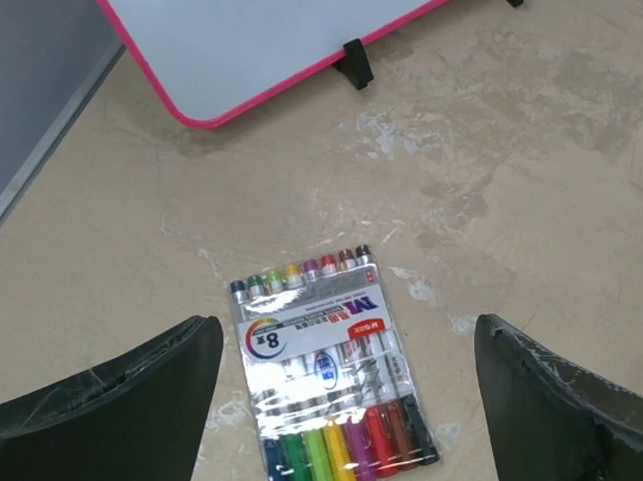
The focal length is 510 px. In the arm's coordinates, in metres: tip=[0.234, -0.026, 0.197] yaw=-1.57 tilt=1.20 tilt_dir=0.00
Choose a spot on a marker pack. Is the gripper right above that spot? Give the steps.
Marker pack: pixel (341, 429)
Spot straight below the gripper: (358, 385)
Error right in the picture ≈ -0.009 m
Error up in the picture ≈ -0.025 m
Picture right, in the arm's axes = (cos(yaw), sin(yaw)) = (cos(-1.57), sin(-1.57)) = (0.001, -1.000)
Picture up, in the arm's axes = (-sin(yaw), cos(yaw)) = (1.000, 0.001)
Move = error right × picture right + error up × picture up = -0.009 × (0.001, -1.000) + (-0.025) × (1.000, 0.001) = (-0.025, 0.009) m
Goal = tip + move = (0.234, -0.026) + (-0.025, 0.009) = (0.209, -0.017) m
Length of the move = √((-0.025)² + 0.009²) = 0.027 m
Lined up (within 0.02 m)? 0.027 ≥ 0.02, so no
